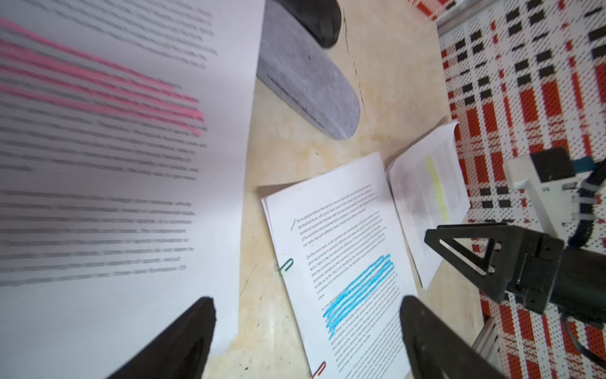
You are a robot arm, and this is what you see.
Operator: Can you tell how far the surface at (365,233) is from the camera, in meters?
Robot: The depth is 0.289 m.
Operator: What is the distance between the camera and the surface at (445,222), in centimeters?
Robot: Looks like 43.9 cm.
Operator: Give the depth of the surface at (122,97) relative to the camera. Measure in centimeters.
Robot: I'd estimate 14.9 cm.
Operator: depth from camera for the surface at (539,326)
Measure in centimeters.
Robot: The camera is 48.9 cm from the surface at (539,326).
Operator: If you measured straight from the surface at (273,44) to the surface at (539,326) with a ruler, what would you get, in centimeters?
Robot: I get 76.7 cm.
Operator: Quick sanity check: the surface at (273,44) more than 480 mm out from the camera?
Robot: No.
